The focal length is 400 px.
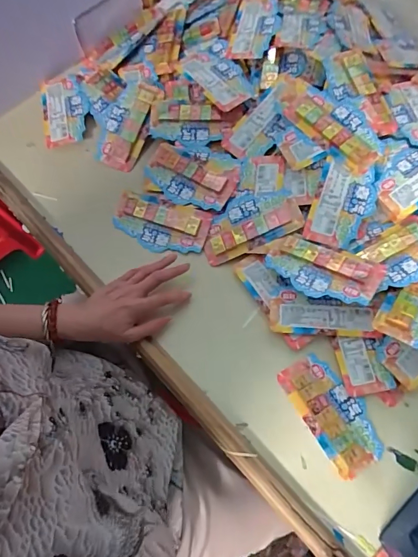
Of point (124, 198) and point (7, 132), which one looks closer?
point (124, 198)

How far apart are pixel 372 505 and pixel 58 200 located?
23.77 inches

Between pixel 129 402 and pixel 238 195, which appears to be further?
pixel 238 195

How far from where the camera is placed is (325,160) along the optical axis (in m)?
0.565

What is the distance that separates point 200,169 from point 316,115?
0.182 m

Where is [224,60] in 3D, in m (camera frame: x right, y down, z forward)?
(0.026, -0.360, 0.661)

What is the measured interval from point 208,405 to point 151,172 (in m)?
0.359

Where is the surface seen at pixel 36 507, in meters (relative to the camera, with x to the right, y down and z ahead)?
(-0.106, 0.140, 0.245)

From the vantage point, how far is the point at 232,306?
0.564m

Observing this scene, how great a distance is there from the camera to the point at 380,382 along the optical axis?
506 mm

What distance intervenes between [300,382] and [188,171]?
34.5 centimetres

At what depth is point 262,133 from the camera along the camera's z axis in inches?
23.67

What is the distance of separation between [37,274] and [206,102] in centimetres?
88.8

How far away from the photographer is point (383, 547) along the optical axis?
45.0cm

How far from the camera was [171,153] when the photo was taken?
0.621 metres

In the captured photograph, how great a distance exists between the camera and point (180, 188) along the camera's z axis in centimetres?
61.1

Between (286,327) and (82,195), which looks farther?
(82,195)

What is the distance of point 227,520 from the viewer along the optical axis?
532 millimetres

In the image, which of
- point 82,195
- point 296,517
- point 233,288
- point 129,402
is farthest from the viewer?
point 82,195

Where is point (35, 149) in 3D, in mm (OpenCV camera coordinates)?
(-291, -216, 670)

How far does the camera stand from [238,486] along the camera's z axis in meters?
0.550

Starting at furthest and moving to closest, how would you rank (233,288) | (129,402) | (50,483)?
(233,288) → (129,402) → (50,483)

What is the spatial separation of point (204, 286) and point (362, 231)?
0.232 m
